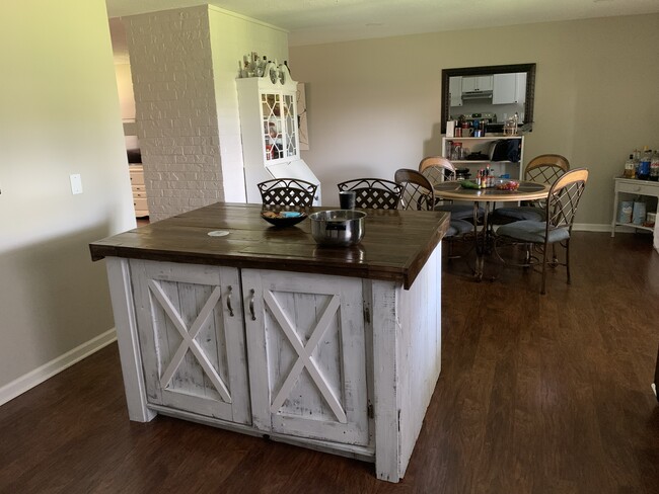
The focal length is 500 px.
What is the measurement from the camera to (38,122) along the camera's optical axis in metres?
2.65

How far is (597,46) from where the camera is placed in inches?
209

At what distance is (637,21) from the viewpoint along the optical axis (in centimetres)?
513

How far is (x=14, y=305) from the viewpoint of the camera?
2604 mm

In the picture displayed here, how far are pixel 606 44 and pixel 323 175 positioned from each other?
3563 mm

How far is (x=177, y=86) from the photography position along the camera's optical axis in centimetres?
441

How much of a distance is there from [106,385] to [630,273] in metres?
4.00

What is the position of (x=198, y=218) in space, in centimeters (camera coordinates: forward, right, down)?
(271, -71, -16)

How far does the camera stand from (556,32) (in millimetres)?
5395

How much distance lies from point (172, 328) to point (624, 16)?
18.0 ft

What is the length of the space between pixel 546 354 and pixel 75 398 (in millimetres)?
2541

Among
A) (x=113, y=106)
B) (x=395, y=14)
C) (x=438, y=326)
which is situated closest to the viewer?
(x=438, y=326)

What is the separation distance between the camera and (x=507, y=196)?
3.92 m

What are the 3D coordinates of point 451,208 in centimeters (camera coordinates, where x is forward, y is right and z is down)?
(484, 118, -38)

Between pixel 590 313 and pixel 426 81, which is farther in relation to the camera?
pixel 426 81

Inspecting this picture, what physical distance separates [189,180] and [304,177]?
1.19 meters

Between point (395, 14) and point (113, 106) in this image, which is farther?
point (395, 14)

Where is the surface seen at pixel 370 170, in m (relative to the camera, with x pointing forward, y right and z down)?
(6.61, 0.54, -1.01)

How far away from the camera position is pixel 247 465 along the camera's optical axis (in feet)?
6.63

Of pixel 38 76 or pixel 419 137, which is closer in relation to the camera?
pixel 38 76

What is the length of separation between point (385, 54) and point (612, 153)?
283 centimetres

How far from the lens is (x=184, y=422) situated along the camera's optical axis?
2.32 meters

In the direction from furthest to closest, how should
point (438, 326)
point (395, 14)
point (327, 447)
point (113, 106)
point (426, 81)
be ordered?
point (426, 81)
point (395, 14)
point (113, 106)
point (438, 326)
point (327, 447)
